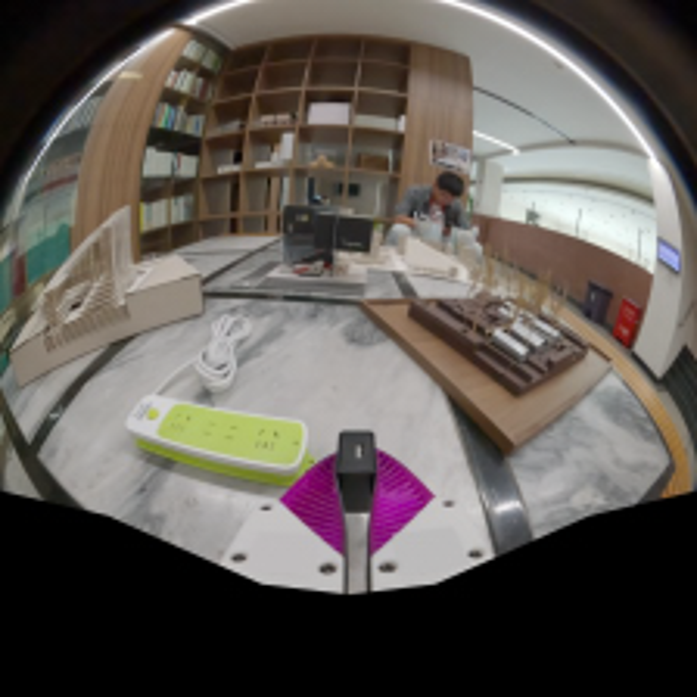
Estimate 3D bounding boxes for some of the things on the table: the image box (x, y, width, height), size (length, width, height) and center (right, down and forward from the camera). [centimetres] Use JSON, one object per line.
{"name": "green power strip", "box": [128, 395, 186, 90], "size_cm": [19.8, 5.8, 3.1], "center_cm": [-13.3, 9.1, 22.7]}

